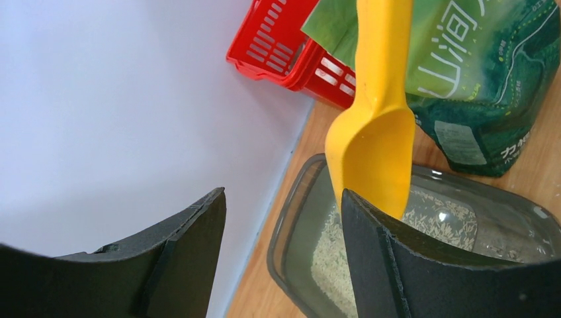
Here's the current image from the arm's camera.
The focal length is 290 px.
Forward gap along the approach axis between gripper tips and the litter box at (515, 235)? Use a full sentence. The forward distance from the fingertips along the tool axis to the litter box at (515, 235) is 1.2 in.
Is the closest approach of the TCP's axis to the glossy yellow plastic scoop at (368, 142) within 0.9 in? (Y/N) N
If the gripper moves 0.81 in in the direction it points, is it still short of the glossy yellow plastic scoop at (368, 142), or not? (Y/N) Y
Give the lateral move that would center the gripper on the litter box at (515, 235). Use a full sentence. Lining my fingers up with the litter box at (515, 235) takes a sideways move of 8.4 in right.
